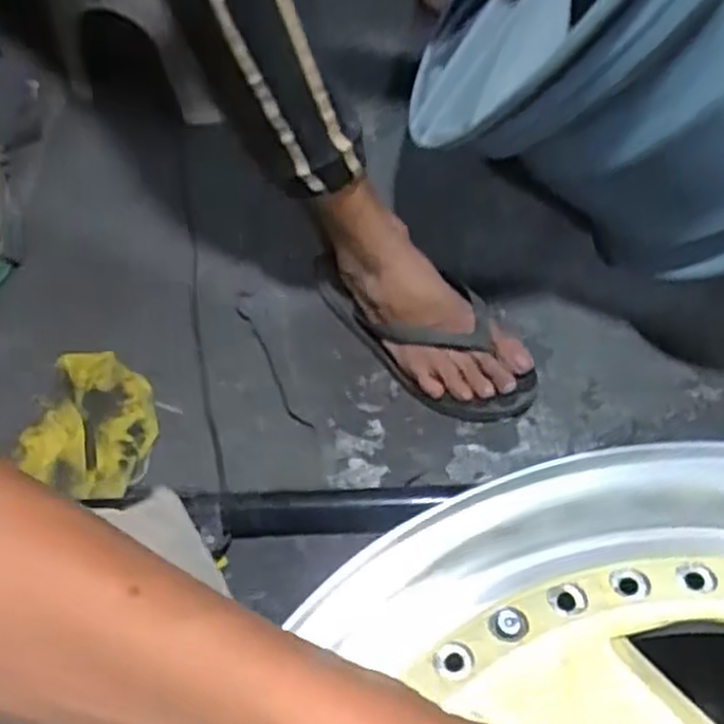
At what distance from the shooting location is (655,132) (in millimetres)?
585

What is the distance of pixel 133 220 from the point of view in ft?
3.134

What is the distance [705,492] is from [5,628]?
0.969ft

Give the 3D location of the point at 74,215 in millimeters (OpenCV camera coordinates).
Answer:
(-346, -175, 961)

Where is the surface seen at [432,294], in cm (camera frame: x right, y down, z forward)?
(6.7, -6.5, 80.1)

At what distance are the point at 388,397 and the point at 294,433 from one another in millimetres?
99

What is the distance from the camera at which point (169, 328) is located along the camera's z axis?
87.1 cm

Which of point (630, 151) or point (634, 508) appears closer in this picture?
point (634, 508)

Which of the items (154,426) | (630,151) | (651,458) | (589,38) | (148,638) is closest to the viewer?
(148,638)

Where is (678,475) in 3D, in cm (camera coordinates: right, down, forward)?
(14.1, 5.1, 37.1)

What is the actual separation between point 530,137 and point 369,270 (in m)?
0.237

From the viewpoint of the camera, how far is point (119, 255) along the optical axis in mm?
946

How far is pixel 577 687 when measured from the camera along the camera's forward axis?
32.8cm

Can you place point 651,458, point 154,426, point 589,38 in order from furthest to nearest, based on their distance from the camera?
point 154,426
point 589,38
point 651,458

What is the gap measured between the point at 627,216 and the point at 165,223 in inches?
19.67

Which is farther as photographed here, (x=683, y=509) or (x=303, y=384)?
(x=303, y=384)

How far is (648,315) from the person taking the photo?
2.611ft

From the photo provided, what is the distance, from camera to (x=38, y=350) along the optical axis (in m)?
0.884

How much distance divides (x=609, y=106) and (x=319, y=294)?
363 millimetres

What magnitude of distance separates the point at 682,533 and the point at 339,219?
454 mm

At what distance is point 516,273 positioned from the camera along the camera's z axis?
2.854ft

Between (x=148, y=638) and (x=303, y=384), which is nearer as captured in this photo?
(x=148, y=638)

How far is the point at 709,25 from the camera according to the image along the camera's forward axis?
50.9cm
